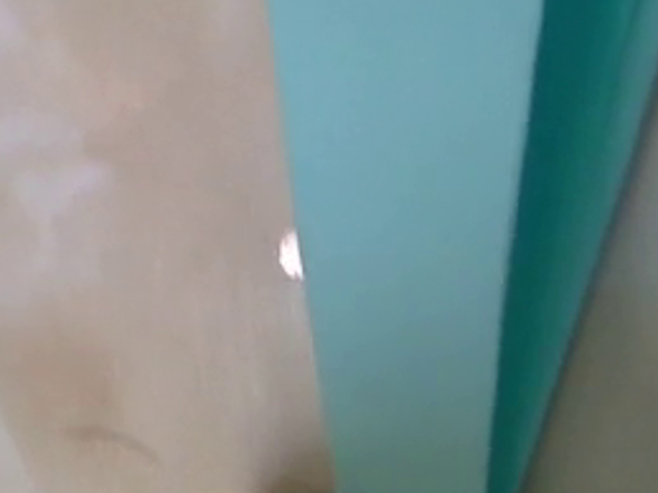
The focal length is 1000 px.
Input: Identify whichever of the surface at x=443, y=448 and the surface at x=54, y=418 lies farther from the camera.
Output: the surface at x=54, y=418
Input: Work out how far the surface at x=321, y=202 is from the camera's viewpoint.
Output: 0.085 meters
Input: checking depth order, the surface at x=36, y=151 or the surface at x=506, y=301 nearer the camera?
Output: the surface at x=506, y=301
